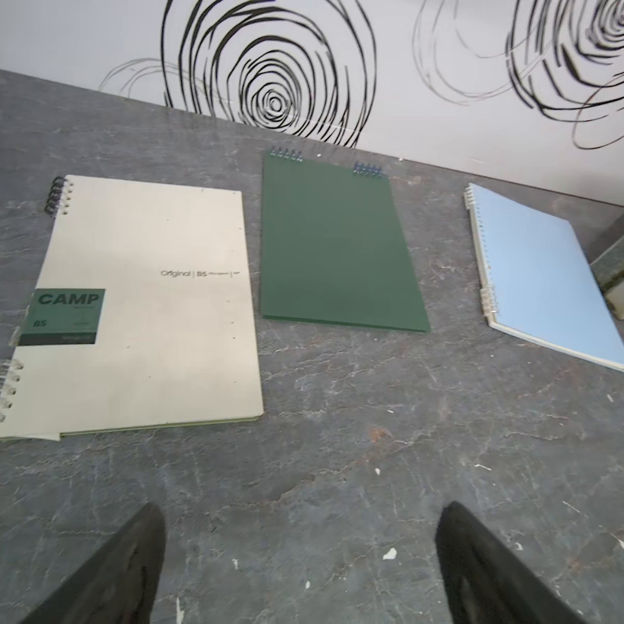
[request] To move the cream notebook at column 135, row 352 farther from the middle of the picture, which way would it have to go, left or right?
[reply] left
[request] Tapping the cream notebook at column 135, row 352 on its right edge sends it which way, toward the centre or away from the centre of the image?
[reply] away from the centre
